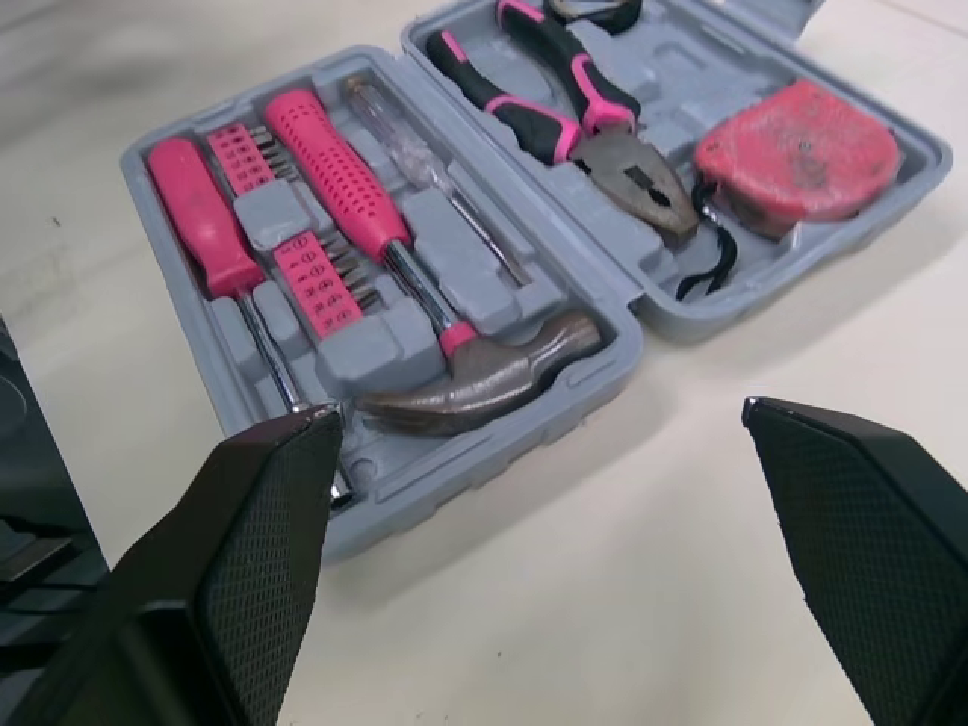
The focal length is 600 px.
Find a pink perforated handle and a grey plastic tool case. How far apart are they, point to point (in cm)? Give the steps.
Pink perforated handle: pixel (200, 212), depth ≈ 21.8 cm
Grey plastic tool case: pixel (698, 61), depth ≈ 24.9 cm
Gap across the image ≈ 20.8 cm
Depth gap = 24.9 - 21.8 = 3.1 cm
Straight-line distance = sqrt(gap across the image^2 + depth gap^2) = sqrt(20.8^2 + 3.1^2) = 21.0 cm
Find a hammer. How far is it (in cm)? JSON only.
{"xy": [495, 378], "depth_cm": 17.6}
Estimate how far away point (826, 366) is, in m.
0.185
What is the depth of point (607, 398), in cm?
18.2
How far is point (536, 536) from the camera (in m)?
0.170
